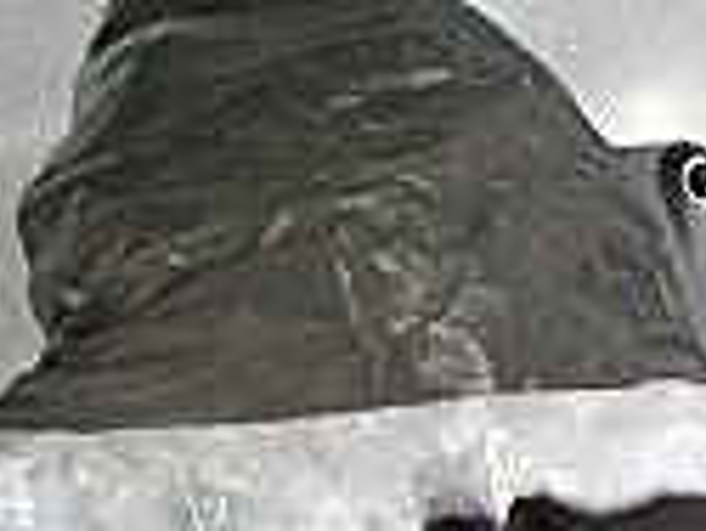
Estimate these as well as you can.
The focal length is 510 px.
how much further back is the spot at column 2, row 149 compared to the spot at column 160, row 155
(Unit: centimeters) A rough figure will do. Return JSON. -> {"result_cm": 47}
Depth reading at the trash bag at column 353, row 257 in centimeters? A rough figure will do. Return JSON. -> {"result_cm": 14}
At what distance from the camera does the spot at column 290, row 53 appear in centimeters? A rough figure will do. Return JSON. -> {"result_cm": 19}
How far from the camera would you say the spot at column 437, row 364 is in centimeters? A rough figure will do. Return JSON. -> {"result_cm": 13}
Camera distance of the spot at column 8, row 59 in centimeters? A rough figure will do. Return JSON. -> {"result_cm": 65}
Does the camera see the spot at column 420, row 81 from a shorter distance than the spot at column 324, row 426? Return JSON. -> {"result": false}
